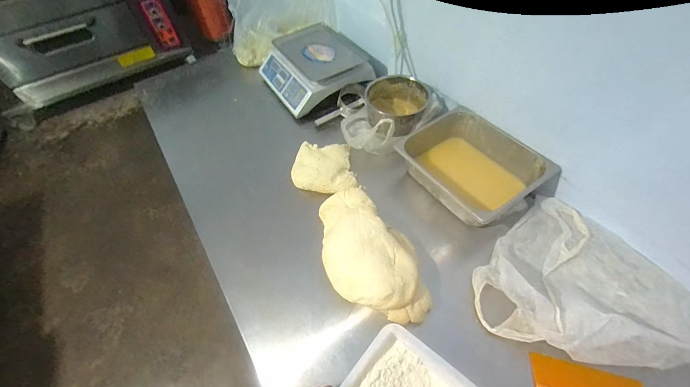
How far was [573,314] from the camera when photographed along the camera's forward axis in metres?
0.585

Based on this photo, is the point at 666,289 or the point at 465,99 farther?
the point at 465,99

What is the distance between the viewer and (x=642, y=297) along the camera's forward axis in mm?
636

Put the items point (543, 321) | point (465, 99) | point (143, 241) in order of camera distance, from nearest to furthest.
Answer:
point (543, 321) < point (465, 99) < point (143, 241)

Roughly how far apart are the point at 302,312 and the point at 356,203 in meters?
0.296

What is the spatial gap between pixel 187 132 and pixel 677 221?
133.7cm

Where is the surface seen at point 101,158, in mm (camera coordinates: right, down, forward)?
(-1763, -255, 2244)

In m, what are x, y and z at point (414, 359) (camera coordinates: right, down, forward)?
(0.132, 0.314, 0.587)

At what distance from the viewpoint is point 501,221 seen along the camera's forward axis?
805mm

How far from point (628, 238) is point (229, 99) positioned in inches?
50.94

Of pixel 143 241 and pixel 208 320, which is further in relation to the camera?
pixel 143 241

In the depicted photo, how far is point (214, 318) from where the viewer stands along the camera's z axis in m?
1.490

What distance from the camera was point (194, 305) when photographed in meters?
1.547

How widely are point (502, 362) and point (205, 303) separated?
1378mm

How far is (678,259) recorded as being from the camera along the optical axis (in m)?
0.654

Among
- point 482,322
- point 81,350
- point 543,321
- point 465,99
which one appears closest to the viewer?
point 543,321

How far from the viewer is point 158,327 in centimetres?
149.3

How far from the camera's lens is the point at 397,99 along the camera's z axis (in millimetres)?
1055

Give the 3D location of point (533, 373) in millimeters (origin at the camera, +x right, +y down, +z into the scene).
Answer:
(366, 349, 603)

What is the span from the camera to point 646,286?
0.640 m

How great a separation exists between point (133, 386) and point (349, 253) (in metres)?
1.331

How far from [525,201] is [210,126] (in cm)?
101.9
